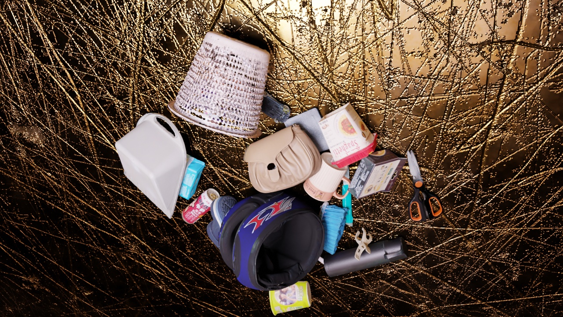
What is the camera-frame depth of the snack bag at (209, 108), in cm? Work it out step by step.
Opposite edges: (208, 91), (208, 121)
True size across the view ≈ 8.1 cm
Size in pixels = 121 - 91 = 30 px
Focal length ≈ 400 px
Distance = focal length * true size / size in pixels = 400 * 8.1 / 30 = 108.0 cm
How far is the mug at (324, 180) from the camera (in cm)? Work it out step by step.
Opposite edges: (331, 154), (307, 194)
True size across the view ≈ 12.2 cm
Size in pixels = sqrt((331 - 307)^2 + (194 - 154)^2) = 47 px
Distance = focal length * true size / size in pixels = 400 * 12.2 / 47 = 103.8 cm
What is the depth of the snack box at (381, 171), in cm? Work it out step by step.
Opposite edges: (387, 149), (359, 198)
True size across the view ≈ 14.5 cm
Size in pixels = sqrt((387 - 359)^2 + (198 - 149)^2) = 56 px
Distance = focal length * true size / size in pixels = 400 * 14.5 / 56 = 103.6 cm
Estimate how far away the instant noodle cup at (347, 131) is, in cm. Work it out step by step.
Opposite edges: (334, 110), (360, 159)
True size across the view ≈ 13.7 cm
Size in pixels = sqrt((360 - 334)^2 + (159 - 110)^2) = 55 px
Distance = focal length * true size / size in pixels = 400 * 13.7 / 55 = 99.6 cm
